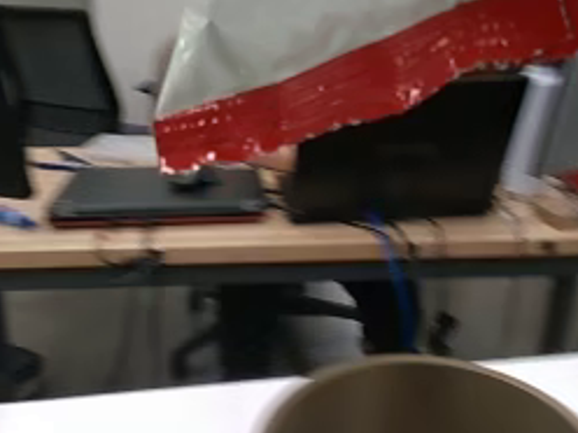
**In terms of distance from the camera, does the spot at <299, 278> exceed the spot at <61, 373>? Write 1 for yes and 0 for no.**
0

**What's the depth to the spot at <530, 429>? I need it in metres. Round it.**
0.4 m

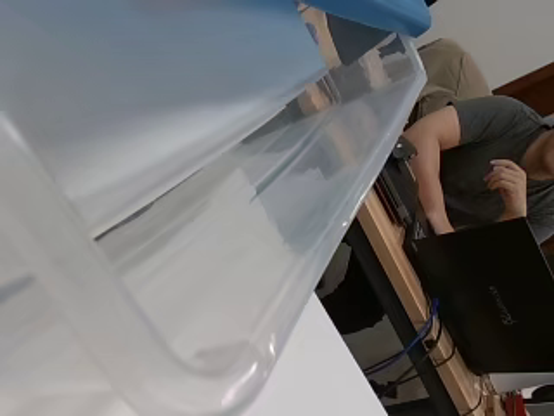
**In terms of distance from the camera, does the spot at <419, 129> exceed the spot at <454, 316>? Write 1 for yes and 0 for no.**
1

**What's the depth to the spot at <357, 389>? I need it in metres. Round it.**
0.6 m

